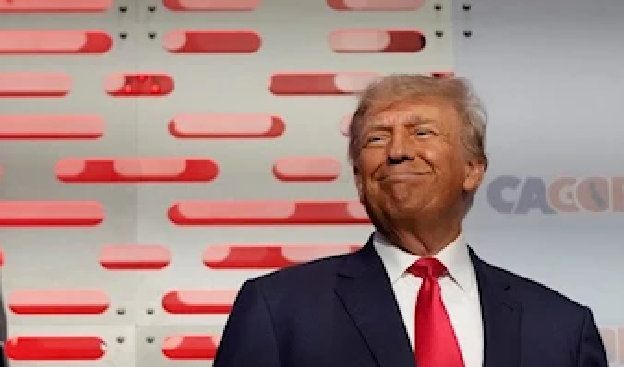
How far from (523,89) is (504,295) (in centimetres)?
101

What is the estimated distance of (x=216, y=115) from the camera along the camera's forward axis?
3285 mm

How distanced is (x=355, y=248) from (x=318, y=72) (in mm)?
396

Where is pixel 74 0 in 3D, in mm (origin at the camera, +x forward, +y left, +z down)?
(3325, 521, -401)

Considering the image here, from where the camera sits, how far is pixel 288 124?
3284 mm

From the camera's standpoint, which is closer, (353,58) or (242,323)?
(242,323)

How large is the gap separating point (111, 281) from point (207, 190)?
28 cm

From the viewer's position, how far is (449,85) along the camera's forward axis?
2473 mm

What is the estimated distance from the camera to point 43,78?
3.29 metres

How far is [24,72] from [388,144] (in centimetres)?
118

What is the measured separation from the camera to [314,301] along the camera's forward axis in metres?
2.35

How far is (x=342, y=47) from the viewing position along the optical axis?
3.32 meters

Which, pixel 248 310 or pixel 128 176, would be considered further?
pixel 128 176

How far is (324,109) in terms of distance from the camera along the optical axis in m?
3.29

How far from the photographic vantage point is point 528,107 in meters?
3.32

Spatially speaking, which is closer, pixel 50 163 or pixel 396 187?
pixel 396 187

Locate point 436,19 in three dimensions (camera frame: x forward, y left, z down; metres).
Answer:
(3.34, -0.27, -0.36)

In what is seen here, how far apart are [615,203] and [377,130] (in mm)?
1026

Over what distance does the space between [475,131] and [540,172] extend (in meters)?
0.85

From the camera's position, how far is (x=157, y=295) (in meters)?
3.20

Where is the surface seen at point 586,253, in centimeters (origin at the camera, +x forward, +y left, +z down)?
(326, -58, 15)
